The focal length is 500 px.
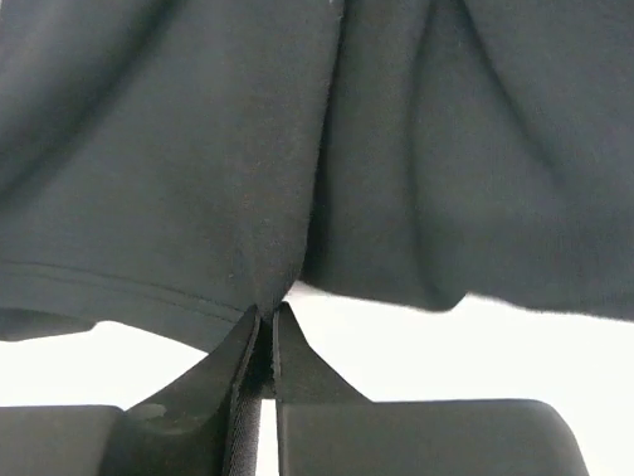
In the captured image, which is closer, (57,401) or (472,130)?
(472,130)

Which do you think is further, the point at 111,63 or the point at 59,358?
the point at 59,358

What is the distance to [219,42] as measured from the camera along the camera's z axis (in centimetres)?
16.5

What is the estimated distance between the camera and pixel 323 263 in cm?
16.4

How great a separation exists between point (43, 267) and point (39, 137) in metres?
0.053

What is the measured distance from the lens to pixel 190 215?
18.2 cm

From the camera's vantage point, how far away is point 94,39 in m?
0.176

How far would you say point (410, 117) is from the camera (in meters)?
0.156

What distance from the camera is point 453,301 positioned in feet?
0.462

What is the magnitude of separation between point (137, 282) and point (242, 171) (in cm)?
6.6

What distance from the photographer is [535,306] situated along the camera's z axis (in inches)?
5.16

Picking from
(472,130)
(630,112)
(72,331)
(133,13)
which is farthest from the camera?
(72,331)

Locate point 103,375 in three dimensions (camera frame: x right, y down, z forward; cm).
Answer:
(-10.0, 6.5, 22.4)

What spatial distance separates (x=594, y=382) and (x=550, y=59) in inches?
3.31

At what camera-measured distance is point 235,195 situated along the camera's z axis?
0.548 feet

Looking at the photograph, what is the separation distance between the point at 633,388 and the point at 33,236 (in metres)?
0.214

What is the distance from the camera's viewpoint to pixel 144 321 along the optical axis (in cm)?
18.9

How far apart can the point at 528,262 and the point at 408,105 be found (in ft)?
0.192

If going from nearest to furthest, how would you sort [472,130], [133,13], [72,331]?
[472,130], [133,13], [72,331]

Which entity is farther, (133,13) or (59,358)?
(59,358)

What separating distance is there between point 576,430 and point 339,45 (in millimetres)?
129

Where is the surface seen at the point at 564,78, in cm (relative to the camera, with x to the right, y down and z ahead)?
(6.5, -4.2, 13.5)

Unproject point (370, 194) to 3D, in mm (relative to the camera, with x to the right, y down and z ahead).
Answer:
(17, -14, 160)
